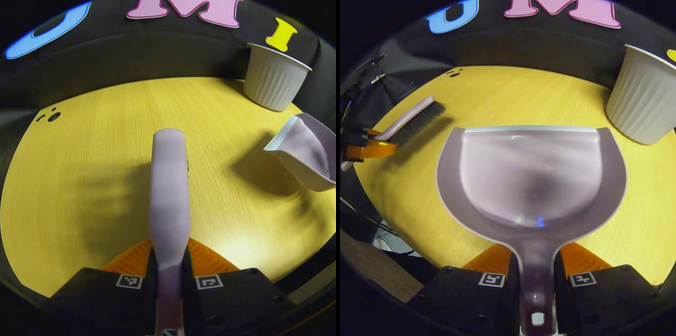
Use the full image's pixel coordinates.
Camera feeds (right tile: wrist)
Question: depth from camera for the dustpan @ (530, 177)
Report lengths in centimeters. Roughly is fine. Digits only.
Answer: 17

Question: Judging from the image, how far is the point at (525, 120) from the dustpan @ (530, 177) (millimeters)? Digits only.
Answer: 177

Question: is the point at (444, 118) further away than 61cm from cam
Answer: no

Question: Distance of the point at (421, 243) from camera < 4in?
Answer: no

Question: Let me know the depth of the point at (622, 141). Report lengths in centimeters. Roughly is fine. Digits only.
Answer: 24

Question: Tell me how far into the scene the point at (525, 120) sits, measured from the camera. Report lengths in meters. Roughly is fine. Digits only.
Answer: 0.30

